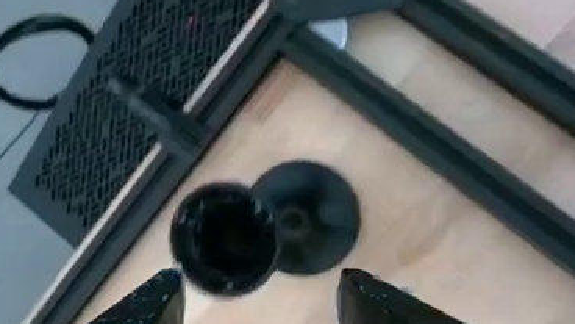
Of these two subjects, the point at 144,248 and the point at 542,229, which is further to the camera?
the point at 144,248

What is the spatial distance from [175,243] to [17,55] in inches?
53.79

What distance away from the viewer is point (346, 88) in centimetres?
29.7

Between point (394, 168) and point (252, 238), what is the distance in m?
0.170

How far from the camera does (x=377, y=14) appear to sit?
0.308 metres

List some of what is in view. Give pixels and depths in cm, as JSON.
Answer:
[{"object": "frame rail", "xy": [522, 74], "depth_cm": 28.5}, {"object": "candle stick holder", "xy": [263, 230], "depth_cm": 14.6}]

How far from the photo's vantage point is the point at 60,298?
318 millimetres

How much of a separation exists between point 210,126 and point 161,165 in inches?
1.56

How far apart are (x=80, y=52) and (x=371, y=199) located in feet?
3.763

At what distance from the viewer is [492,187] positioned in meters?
0.282

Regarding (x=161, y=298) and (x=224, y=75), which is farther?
(x=224, y=75)

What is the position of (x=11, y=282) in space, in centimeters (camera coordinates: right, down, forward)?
(-75.3, 32.7, 127.0)

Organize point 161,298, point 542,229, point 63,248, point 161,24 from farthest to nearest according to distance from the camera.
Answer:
point 63,248
point 161,24
point 542,229
point 161,298

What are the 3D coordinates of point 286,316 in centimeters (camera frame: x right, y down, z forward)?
(-0.1, 9.4, 30.4)

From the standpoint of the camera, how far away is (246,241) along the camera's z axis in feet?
0.490

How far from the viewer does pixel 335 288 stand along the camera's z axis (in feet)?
0.989

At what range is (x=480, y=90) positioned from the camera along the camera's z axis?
0.969 ft

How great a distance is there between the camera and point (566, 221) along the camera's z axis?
0.895 ft
